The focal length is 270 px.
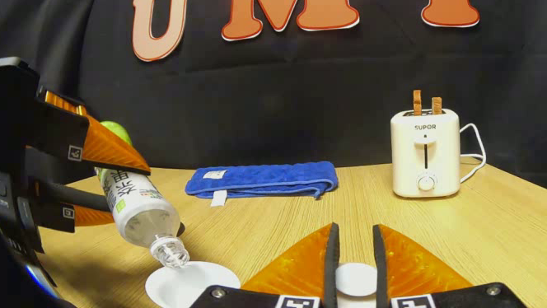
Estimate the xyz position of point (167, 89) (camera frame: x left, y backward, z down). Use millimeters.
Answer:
(369, -815, -221)

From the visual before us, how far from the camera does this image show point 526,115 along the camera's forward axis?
454mm

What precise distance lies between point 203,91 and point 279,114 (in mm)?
258

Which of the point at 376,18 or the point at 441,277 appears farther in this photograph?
the point at 376,18

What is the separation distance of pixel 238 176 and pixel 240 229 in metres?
0.243

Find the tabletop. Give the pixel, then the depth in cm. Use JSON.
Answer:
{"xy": [523, 235], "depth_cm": 21.2}

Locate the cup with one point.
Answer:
(190,285)

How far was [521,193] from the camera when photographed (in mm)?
313

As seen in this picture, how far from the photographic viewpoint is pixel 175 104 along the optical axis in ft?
2.682

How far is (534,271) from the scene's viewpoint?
14.7 cm

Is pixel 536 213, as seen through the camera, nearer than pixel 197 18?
Yes

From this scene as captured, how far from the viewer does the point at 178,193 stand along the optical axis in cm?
64.5

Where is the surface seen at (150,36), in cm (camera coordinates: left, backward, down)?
(49.0, -80.8, -44.0)

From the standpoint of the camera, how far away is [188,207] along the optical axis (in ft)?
1.797

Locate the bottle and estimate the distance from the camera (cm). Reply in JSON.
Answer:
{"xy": [140, 207], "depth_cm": 20.8}

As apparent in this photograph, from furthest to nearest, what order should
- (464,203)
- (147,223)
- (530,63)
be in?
(530,63), (464,203), (147,223)

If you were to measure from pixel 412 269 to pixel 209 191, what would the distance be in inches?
22.20

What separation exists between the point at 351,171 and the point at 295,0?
544 mm

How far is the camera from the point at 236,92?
72.9cm

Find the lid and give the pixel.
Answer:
[356,289]

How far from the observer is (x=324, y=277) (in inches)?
3.71
